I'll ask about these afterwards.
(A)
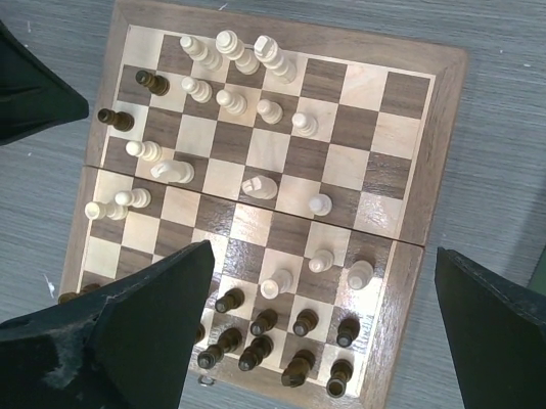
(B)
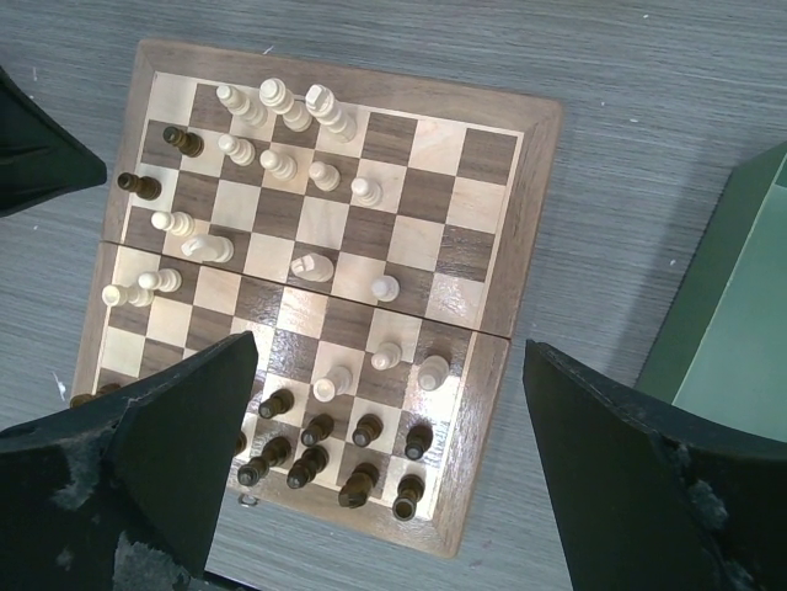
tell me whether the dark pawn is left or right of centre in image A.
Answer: Left
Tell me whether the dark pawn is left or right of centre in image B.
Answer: Left
